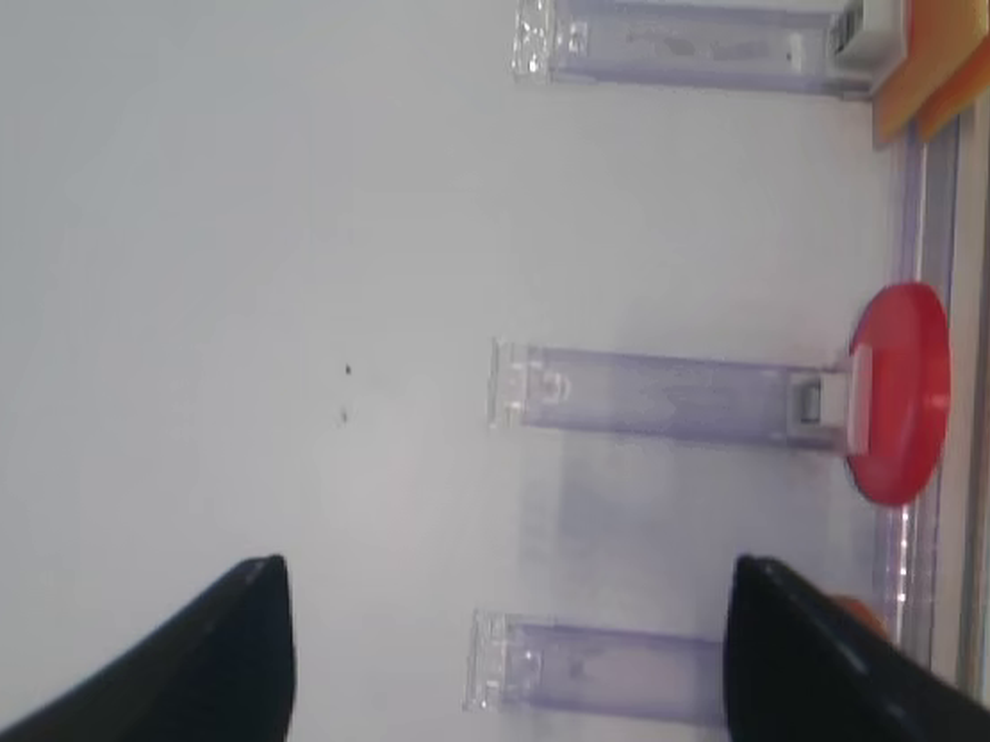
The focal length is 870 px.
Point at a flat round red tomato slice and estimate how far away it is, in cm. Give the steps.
Position in the image: (899, 393)
Edges: (897, 507), (901, 284)
Size in the image = √((901 − 897)² + (507 − 284)²) = 223 px
Real size ≈ 7.9 cm
Distance = focal length × real size ÷ size in the image = 870 × 7.9 ÷ 223 = 30.8 cm
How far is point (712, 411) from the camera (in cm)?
36.9
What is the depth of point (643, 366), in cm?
37.2
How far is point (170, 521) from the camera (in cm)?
37.8
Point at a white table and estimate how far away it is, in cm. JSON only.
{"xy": [198, 270], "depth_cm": 38.5}
